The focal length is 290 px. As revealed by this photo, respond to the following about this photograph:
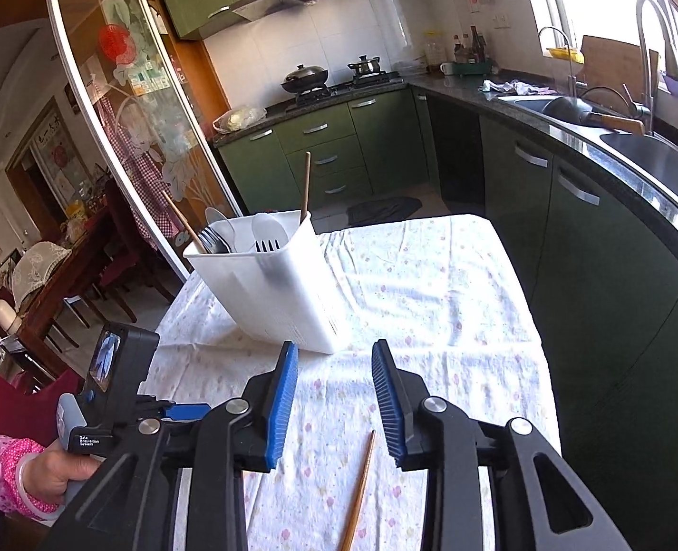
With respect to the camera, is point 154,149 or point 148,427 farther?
point 154,149

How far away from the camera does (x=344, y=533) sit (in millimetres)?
178

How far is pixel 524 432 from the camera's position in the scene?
0.062 meters

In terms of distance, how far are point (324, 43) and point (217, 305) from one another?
2.121m

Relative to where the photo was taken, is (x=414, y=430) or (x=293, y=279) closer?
(x=414, y=430)

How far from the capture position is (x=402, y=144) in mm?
1699

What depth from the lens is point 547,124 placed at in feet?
1.611

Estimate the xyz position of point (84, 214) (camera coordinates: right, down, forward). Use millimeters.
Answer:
(-2015, -497, 1634)

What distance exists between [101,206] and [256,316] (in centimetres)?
226.2

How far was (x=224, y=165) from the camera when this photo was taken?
177.2 centimetres

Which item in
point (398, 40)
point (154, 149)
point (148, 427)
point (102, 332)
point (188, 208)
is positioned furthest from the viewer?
point (398, 40)

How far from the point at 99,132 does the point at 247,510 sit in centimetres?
123.7

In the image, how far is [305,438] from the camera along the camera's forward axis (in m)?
0.260

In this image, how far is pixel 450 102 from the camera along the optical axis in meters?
0.965

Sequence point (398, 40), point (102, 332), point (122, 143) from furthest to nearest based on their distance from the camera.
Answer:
point (398, 40) > point (122, 143) > point (102, 332)

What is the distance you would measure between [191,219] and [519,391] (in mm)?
1509

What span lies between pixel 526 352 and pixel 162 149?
156.8 cm

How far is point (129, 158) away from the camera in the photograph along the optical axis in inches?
36.39

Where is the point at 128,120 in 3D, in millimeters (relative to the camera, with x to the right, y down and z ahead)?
(-923, -696, 911)

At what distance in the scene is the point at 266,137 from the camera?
163.8 centimetres

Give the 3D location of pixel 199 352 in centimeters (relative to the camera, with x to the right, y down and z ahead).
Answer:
(-20.5, 11.3, 38.8)

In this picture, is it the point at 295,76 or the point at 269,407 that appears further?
the point at 295,76

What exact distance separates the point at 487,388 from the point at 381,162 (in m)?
1.760
